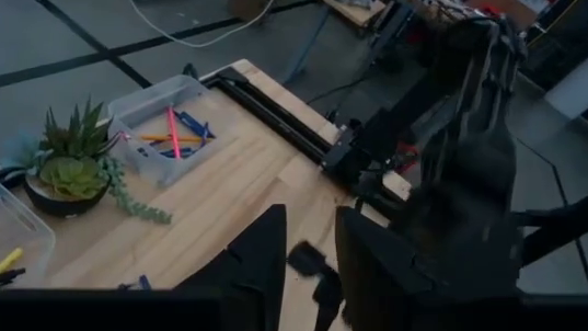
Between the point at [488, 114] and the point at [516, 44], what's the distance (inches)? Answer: 5.4 inches
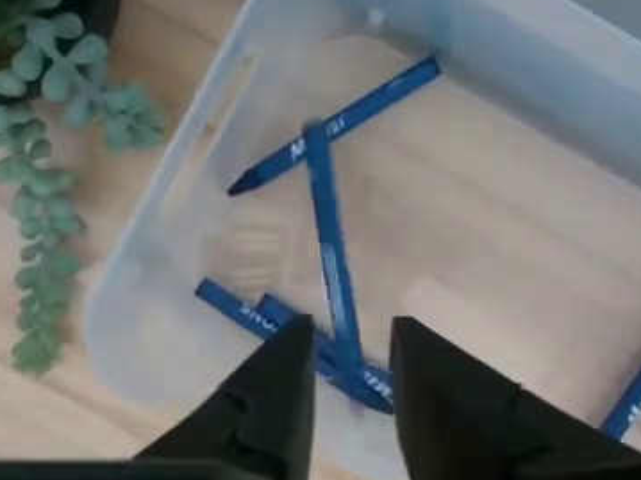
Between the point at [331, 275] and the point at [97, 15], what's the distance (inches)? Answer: 4.6 inches
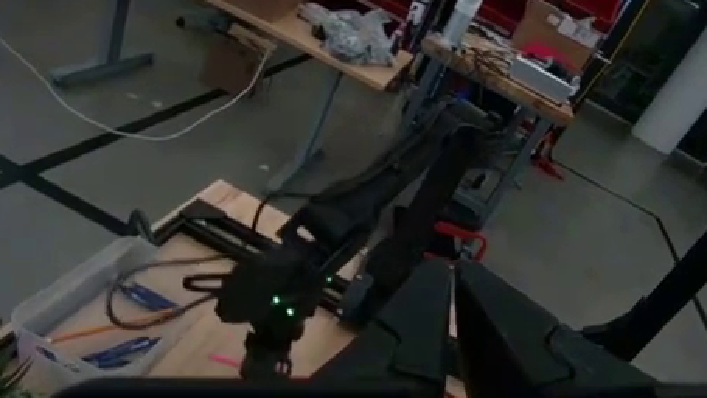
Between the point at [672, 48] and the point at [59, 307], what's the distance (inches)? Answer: 250.5 inches
